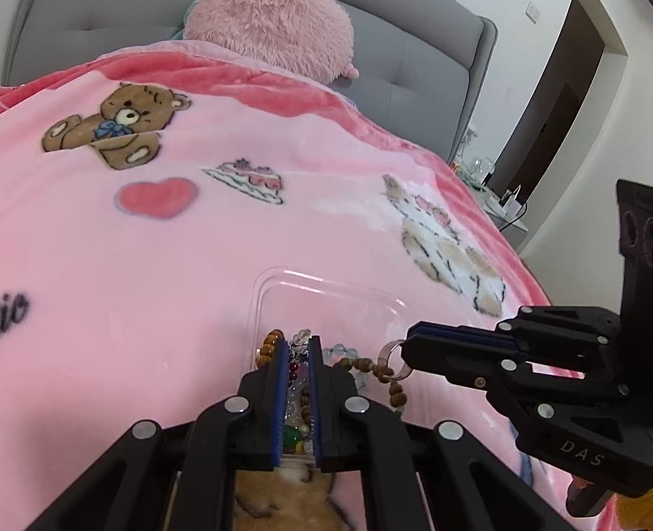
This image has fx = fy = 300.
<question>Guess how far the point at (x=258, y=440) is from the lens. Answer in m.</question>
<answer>~0.067 m</answer>
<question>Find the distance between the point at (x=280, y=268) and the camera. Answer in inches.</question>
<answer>~9.6 in</answer>
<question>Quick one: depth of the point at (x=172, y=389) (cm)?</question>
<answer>~14.6 cm</answer>
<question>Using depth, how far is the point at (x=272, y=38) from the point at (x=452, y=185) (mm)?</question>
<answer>~511 mm</answer>
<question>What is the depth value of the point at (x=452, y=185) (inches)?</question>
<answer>~24.0 in</answer>
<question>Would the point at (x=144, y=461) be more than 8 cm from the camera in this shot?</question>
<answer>No</answer>
